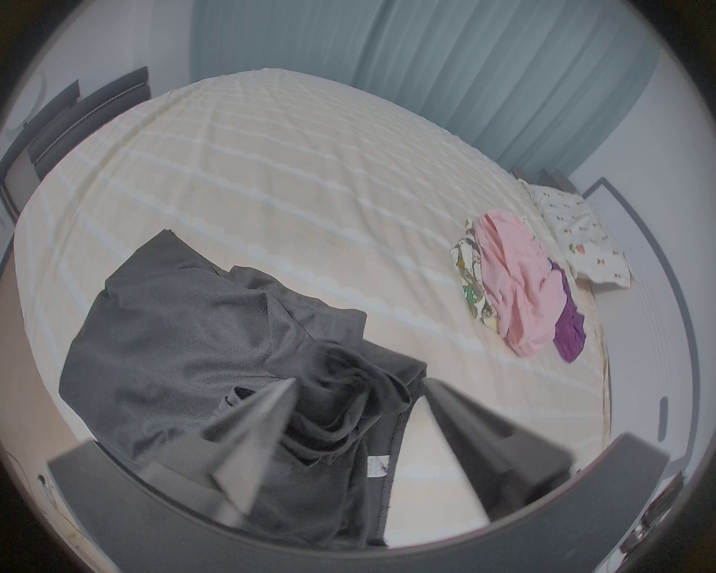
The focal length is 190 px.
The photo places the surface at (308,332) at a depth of sixteen centimetres.
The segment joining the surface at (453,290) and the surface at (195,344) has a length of twenty-nine centimetres.
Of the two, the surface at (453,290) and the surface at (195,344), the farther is the surface at (453,290).
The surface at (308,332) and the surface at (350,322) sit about four centimetres from each other.
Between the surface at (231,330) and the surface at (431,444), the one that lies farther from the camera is the surface at (431,444).
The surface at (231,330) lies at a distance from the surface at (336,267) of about twelve centimetres.
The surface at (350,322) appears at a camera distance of eighteen centimetres.
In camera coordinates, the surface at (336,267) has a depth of twenty-one centimetres.
